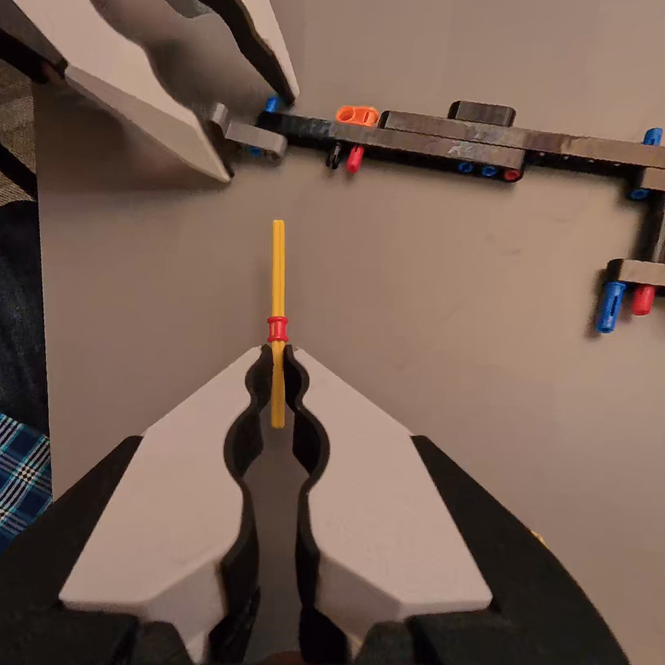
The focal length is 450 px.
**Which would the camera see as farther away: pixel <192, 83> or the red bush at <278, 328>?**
Farther: pixel <192, 83>

